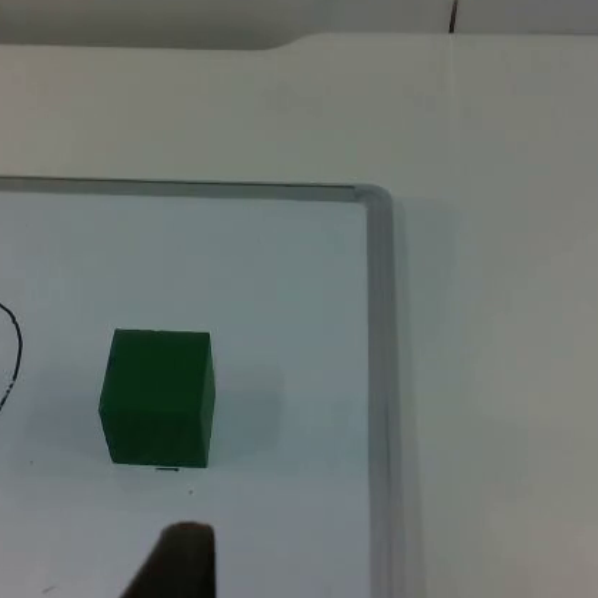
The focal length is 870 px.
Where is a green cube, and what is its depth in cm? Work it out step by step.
Pixel: (157, 401)
Edge pixels: (154, 464), (160, 331)
Size in the image = √((160 - 154)² + (464 - 331)²) = 133 px
Physical size ≈ 6.6 cm
Depth = focal length · physical size / size in the image = 870 · 6.6 / 133 = 43.2 cm
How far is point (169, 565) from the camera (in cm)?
10.2
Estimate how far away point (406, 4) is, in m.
0.70
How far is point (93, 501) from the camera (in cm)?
42.3
